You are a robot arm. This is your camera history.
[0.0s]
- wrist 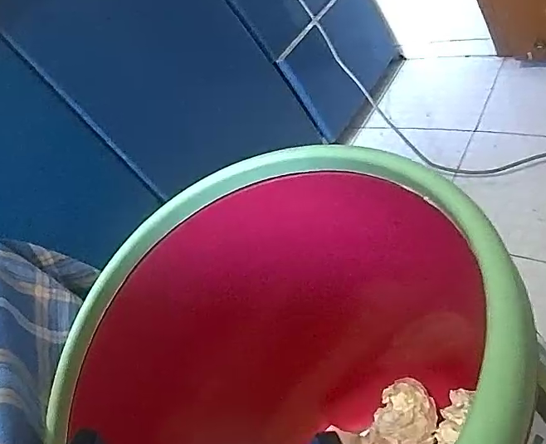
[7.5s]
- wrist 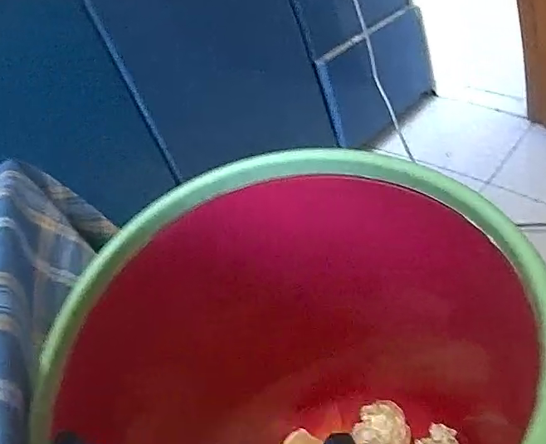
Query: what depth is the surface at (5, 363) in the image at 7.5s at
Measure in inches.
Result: Approximately 8.0 inches.
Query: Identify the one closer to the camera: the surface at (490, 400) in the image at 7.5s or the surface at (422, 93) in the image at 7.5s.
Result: The surface at (490, 400) in the image at 7.5s.
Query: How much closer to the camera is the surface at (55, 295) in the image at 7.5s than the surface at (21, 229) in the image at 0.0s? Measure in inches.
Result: 15.7 inches.
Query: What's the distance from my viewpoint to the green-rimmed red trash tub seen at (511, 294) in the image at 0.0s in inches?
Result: Approximately 5.8 inches.
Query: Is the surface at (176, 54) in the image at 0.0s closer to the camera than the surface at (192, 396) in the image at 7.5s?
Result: Nope.
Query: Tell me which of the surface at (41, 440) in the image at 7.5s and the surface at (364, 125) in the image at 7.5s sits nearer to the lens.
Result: The surface at (41, 440) in the image at 7.5s.
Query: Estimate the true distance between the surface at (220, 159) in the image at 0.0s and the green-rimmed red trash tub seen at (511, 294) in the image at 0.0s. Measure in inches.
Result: Approximately 33.4 inches.
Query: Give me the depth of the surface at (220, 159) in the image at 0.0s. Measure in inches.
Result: Approximately 38.1 inches.
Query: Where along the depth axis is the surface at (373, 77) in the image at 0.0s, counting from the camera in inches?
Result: Approximately 49.4 inches.
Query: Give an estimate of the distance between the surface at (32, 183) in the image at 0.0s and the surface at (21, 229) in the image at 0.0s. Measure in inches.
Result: Approximately 2.9 inches.
